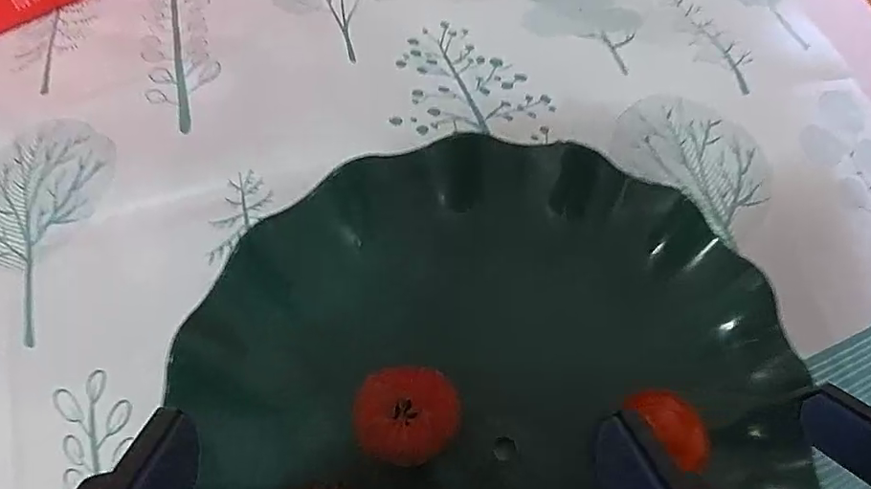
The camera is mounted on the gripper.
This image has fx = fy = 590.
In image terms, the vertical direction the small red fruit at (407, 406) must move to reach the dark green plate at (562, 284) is up.
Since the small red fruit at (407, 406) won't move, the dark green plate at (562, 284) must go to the left in the image to meet it.
